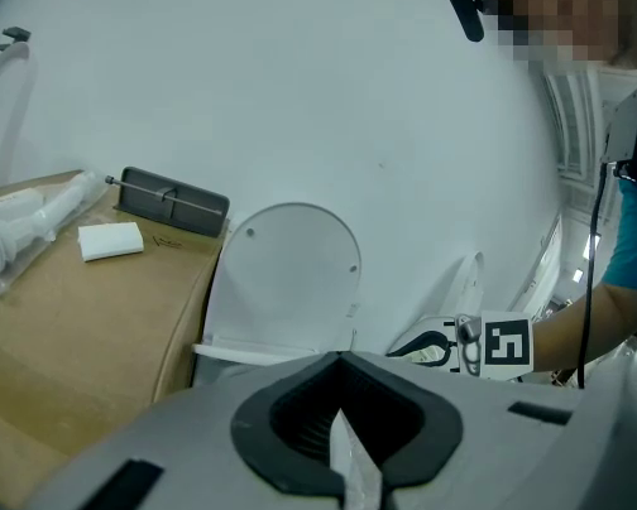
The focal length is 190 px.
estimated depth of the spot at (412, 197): 73 centimeters
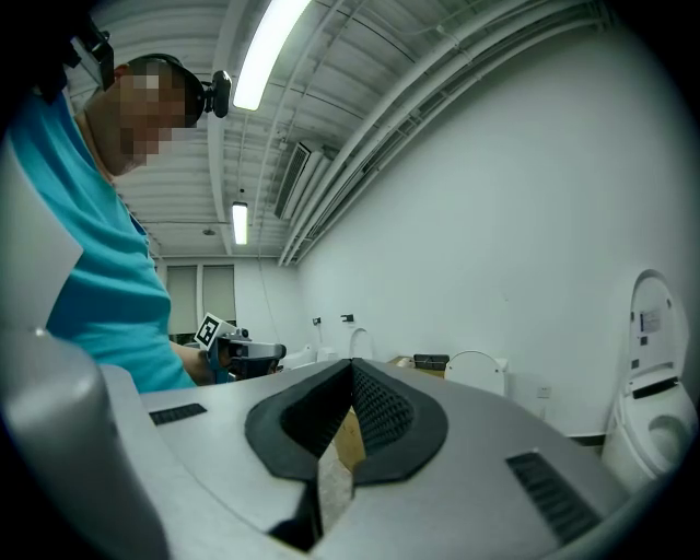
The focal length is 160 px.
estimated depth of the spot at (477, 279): 94 centimeters
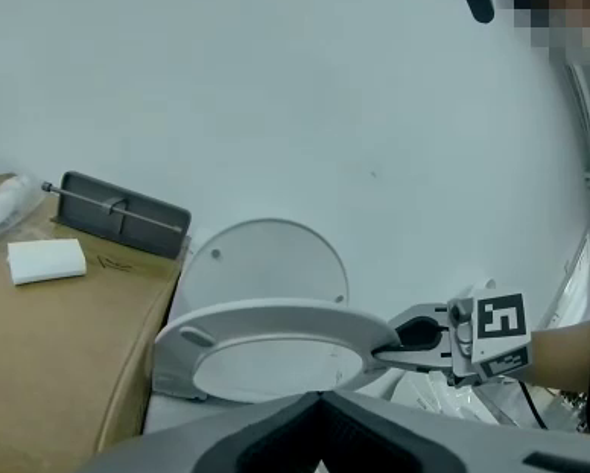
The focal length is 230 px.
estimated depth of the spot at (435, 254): 83 centimeters
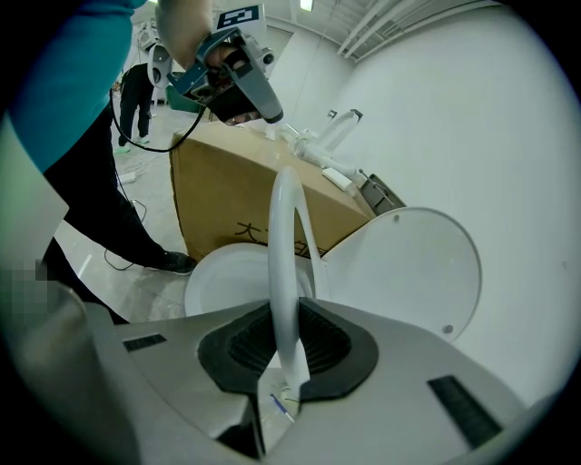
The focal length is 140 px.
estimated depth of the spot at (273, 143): 48 centimeters
